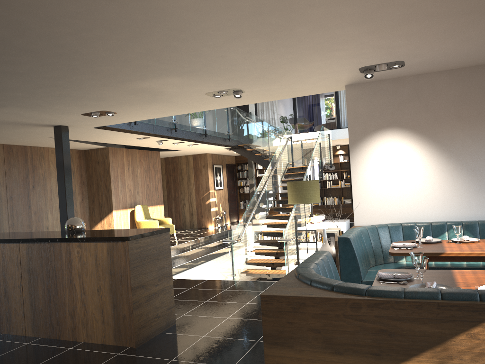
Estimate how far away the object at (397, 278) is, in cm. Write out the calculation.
Endpoints: (375, 277), (413, 278)
Real size ≈ 28.2 cm
Apparent size = √((413 - 375)² + (278 - 277)²) = 38 px
Focal length ≈ 420 px
Distance = focal length · real size / apparent size = 420 · 28.2 / 38 = 311.7 cm
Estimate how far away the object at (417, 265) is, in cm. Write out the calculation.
Endpoints: (421, 252), (421, 280)
Real size ≈ 20.7 cm
Apparent size = 280 - 252 = 28 px
Distance = focal length · real size / apparent size = 420 · 20.7 / 28 = 310.5 cm
